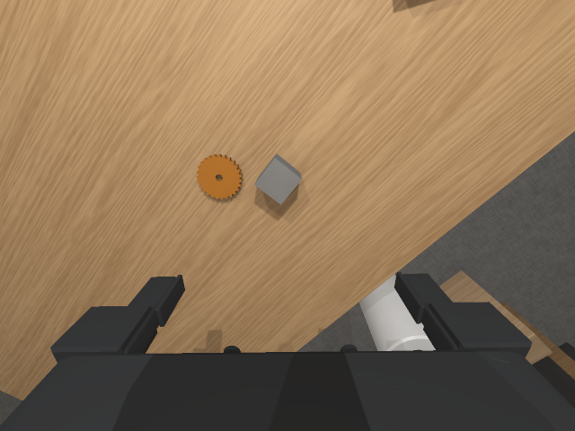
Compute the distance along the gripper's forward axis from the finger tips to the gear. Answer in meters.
0.170
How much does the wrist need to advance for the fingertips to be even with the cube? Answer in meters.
0.143
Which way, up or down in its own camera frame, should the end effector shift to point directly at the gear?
up
